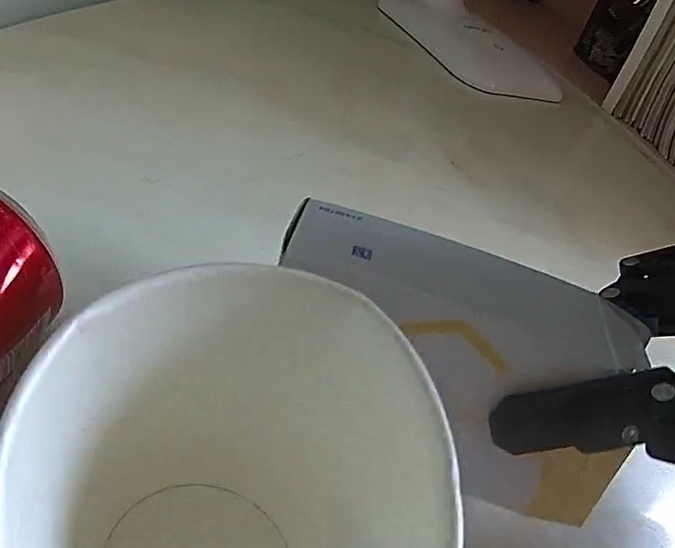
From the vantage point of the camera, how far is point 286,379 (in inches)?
3.67

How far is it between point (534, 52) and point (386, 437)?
50.8 centimetres

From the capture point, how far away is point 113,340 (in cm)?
7.9

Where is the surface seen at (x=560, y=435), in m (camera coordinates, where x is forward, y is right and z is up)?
(0.136, 0.060, -0.038)

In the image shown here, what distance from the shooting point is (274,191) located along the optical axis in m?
0.246

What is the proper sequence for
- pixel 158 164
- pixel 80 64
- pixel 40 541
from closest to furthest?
pixel 40 541
pixel 158 164
pixel 80 64

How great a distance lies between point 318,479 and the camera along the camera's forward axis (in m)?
0.096

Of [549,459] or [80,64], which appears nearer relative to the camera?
[549,459]

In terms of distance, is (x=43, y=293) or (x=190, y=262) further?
(x=190, y=262)

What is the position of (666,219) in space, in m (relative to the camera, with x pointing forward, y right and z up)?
(0.370, 0.246, 0.051)

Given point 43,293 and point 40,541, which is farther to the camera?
point 43,293

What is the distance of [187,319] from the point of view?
3.39 inches

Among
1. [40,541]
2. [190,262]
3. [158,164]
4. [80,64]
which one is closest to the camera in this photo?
[40,541]

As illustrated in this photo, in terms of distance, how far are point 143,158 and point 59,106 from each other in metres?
0.062

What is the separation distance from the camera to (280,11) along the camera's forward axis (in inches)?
15.44

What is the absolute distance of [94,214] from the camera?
0.209 m

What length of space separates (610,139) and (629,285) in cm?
30.5

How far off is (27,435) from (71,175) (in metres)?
0.182

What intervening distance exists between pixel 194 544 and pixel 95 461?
0.102 feet

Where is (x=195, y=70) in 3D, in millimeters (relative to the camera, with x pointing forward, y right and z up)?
(302, -75, 118)

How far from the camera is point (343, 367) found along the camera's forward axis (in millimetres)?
90

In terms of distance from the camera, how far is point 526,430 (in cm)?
13.9
